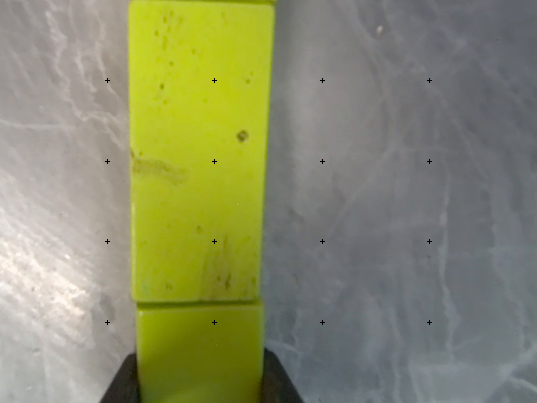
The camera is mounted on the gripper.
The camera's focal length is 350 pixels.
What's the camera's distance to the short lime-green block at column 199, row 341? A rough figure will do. It's roughly 8 centimeters from the lens.
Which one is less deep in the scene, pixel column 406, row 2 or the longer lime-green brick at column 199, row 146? The longer lime-green brick at column 199, row 146.
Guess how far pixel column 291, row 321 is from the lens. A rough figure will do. Estimated at 10 centimeters.
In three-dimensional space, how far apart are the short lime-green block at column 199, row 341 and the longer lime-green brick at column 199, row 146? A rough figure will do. I'd say 4 centimeters.
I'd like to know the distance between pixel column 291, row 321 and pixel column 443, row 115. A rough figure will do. I'd say 7 centimeters.
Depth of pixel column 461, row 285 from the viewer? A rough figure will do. The depth is 11 centimeters.
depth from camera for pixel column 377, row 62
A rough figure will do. Close to 9 centimeters.
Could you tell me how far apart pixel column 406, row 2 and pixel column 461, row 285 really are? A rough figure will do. Around 8 centimeters.
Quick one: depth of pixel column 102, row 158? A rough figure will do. The depth is 8 centimeters.
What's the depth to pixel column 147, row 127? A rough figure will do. The camera is 7 centimeters from pixel column 147, row 127.
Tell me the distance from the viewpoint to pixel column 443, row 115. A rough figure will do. It's about 10 centimeters away.
